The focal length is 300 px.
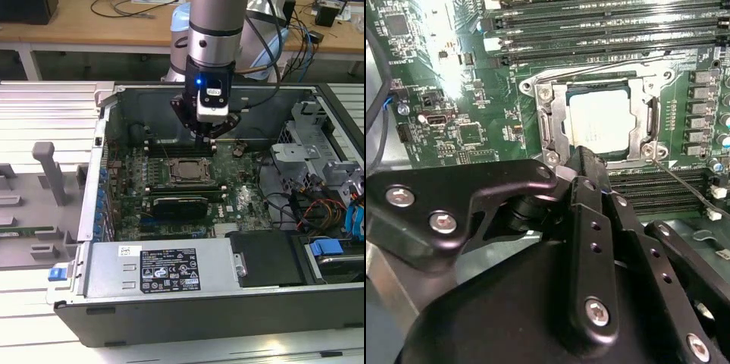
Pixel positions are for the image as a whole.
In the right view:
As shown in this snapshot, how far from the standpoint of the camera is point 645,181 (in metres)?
0.233

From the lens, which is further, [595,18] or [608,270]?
[595,18]

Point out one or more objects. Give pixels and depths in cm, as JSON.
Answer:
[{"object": "thin metal lever", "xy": [687, 184], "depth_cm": 23.1}]

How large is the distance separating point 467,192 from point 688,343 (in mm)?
65

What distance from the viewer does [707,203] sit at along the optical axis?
8.92 inches

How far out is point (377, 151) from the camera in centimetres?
24.9

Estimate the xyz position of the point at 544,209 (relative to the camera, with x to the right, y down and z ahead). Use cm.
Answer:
(-0.1, 1.0, 11.2)

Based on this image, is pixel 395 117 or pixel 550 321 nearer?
pixel 550 321

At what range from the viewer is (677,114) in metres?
0.209

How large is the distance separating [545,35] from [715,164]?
15.3cm

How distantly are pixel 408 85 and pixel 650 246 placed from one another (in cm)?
19.2

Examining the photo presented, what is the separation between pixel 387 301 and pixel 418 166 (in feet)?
0.606

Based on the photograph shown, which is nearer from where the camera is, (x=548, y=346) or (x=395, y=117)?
(x=548, y=346)

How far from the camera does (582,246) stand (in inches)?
3.15

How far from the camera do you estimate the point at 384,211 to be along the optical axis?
0.067 meters

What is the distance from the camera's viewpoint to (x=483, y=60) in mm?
199

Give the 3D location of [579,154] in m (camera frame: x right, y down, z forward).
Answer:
(0.017, -0.014, 0.156)

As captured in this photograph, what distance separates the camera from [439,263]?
6.9cm
